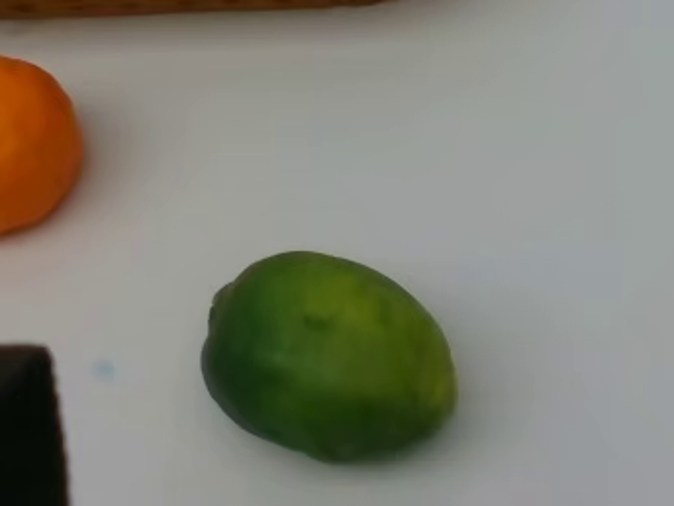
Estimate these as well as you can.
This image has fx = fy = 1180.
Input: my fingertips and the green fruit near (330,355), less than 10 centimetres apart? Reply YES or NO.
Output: NO
